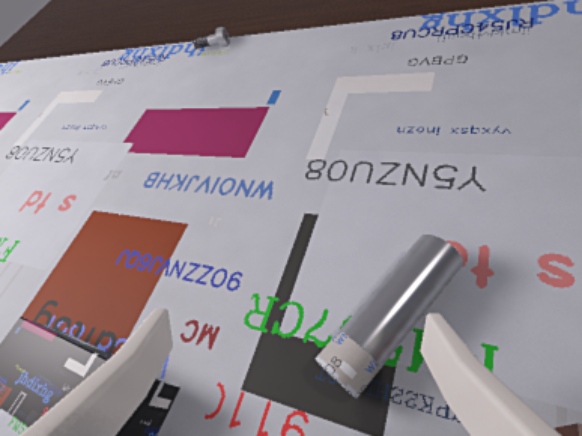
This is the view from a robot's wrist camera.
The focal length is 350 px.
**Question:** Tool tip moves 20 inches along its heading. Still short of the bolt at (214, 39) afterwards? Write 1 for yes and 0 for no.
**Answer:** 0

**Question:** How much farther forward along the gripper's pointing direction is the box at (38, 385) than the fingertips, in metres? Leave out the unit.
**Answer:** 0.023

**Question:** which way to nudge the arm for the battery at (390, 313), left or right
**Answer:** right

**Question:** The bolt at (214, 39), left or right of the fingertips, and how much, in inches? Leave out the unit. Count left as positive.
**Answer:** 3.0

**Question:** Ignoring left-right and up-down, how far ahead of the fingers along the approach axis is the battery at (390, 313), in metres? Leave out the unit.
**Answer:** 0.023

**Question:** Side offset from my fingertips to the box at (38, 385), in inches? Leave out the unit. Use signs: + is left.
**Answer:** 4.4

